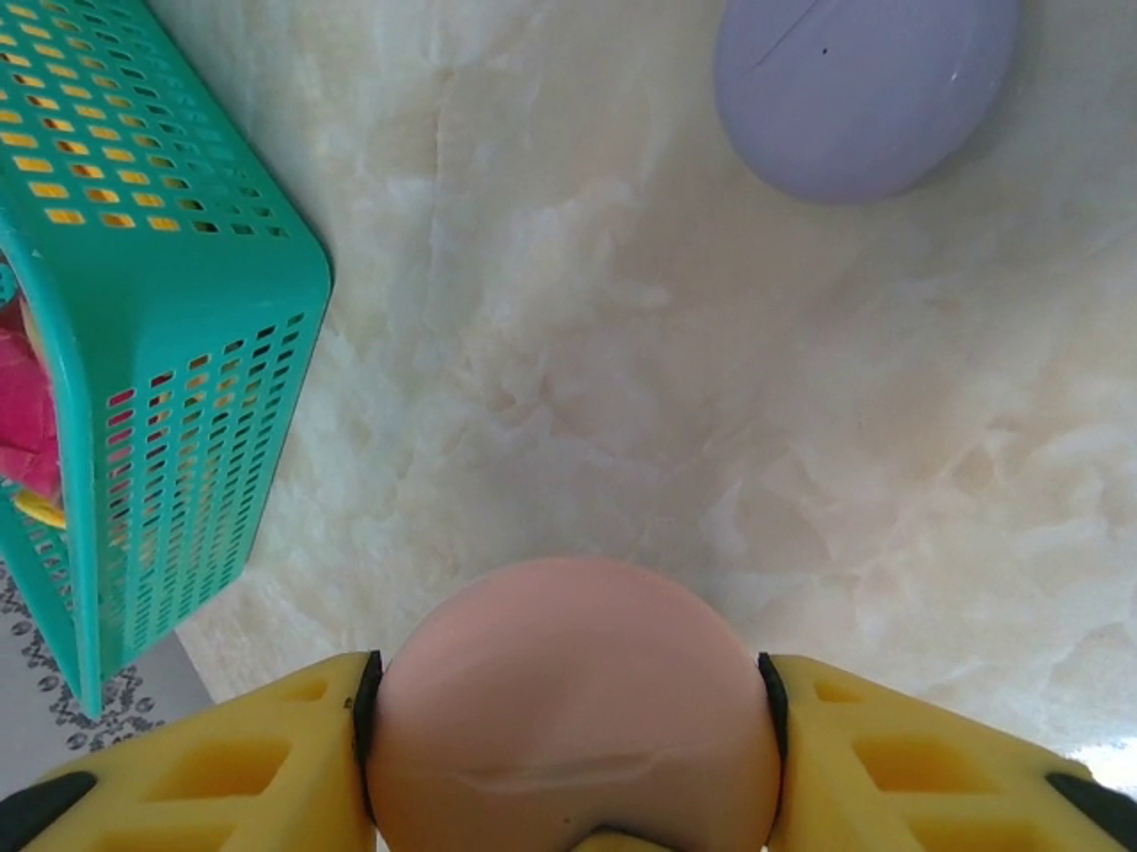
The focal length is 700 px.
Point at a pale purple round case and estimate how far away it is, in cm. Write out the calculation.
Pixel: (866, 89)
Edge pixels: (716, 101), (993, 101)
Span in the image = 993 − 716 = 277 px
Actual span ≈ 4.6 cm
Depth = focal length × actual span / span in the image = 700 × 4.6 / 277 = 11.6 cm
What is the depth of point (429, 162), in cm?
21.7
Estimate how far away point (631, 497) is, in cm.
20.4
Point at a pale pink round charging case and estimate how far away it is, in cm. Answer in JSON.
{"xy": [572, 702], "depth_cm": 7.6}
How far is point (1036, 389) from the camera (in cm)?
12.7
